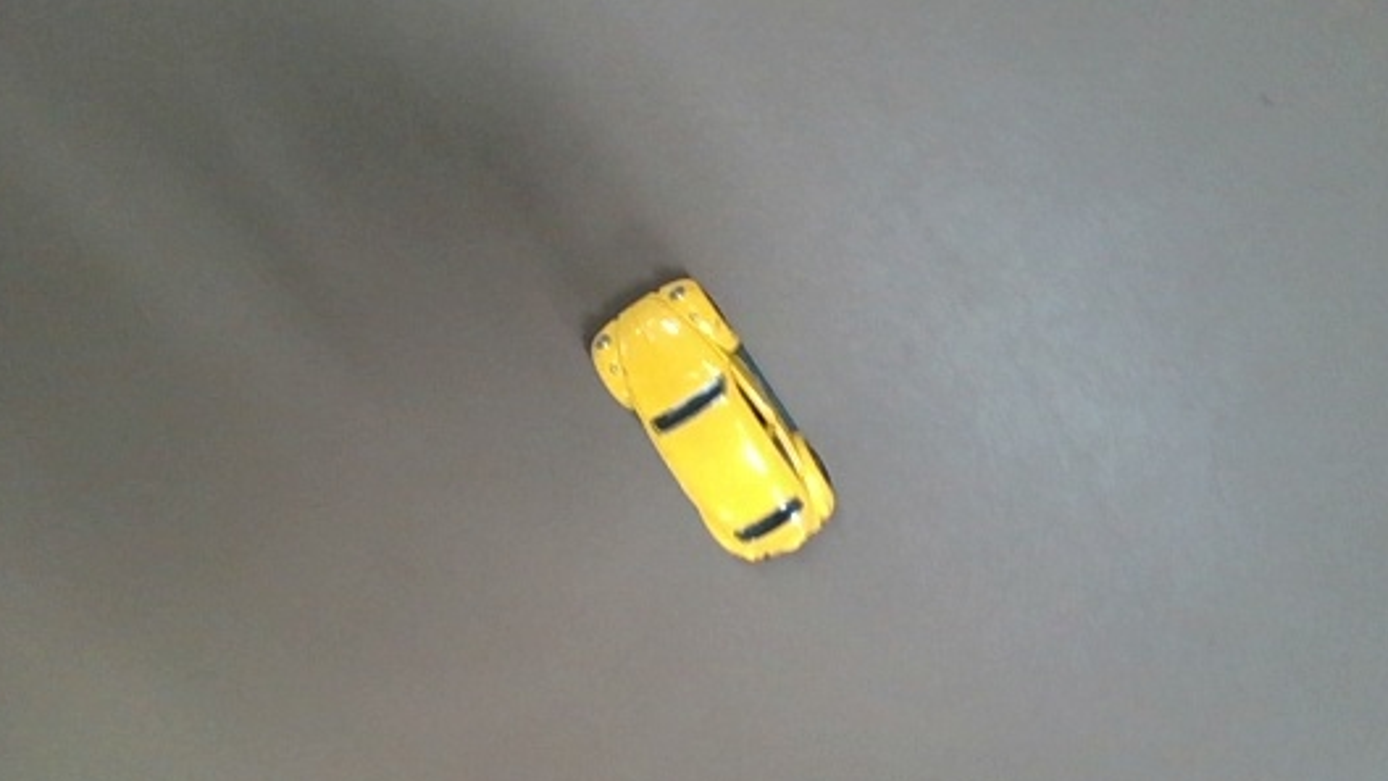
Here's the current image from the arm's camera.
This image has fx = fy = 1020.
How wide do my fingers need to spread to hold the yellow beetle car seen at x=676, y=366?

4.2 centimetres

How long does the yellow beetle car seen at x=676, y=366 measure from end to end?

10.0 centimetres

